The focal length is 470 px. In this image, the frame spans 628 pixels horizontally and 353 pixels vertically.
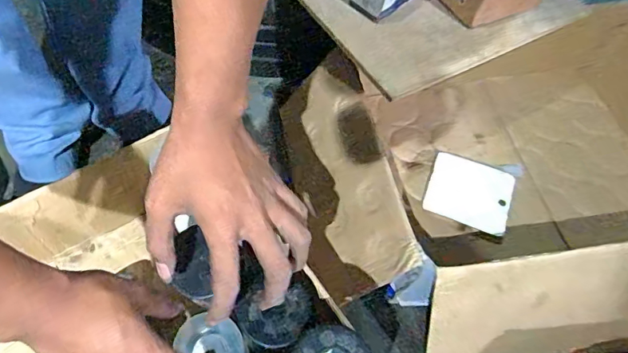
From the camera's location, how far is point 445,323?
0.532 m

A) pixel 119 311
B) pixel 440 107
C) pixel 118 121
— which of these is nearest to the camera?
pixel 119 311

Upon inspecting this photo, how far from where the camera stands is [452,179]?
0.688 m

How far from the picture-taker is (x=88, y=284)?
32.0 cm

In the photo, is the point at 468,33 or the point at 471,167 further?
the point at 471,167

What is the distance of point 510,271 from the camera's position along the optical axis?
1.680 ft

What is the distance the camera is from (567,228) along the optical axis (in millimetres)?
676

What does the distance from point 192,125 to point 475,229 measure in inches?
17.78

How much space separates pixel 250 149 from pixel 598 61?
682 millimetres

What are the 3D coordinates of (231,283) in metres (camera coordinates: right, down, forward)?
(-0.061, 0.075, 0.333)

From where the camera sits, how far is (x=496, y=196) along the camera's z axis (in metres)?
0.676

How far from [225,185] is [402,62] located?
339mm

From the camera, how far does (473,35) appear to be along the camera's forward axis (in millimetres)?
590

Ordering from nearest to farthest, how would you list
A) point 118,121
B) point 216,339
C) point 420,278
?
1. point 216,339
2. point 420,278
3. point 118,121

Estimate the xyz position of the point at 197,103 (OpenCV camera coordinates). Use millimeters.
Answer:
(-83, -52, 321)

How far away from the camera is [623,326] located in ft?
1.862

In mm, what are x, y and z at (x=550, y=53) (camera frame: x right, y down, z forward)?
(396, -213, 864)

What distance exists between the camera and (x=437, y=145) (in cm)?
72.6

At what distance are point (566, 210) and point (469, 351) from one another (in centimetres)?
26.1

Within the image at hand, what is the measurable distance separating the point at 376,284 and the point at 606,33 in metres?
0.569

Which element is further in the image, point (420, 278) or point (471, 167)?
point (471, 167)

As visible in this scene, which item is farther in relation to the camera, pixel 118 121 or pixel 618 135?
pixel 618 135

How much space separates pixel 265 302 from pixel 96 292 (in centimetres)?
12.4
